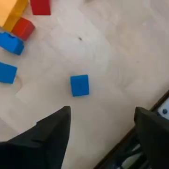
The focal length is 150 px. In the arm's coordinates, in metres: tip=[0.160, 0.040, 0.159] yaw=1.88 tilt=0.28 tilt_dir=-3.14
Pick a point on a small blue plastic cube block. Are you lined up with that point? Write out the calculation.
Small blue plastic cube block: pixel (79, 85)
Where the gripper would land: (87, 86)
Offset right in the image ≈ -0.015 m
Offset up in the image ≈ 0.002 m
Image right, in the arm's axes = (cos(yaw), sin(yaw)) = (cos(1.88), sin(1.88)) = (-0.304, 0.953)
Image up, in the arm's axes = (-sin(yaw), cos(yaw)) = (-0.953, -0.304)
Move = offset right · image right + offset up · image up = -0.015 · (-0.304, 0.953) + 0.002 · (-0.953, -0.304) = (0.003, -0.015) m
Target = tip + move = (0.160, 0.040) + (0.003, -0.015) = (0.163, 0.025) m
Length of the move = √(0.003² + (-0.015)²) = 0.015 m
Lined up (within 0.02 m)? 0.015 < 0.02, so yes
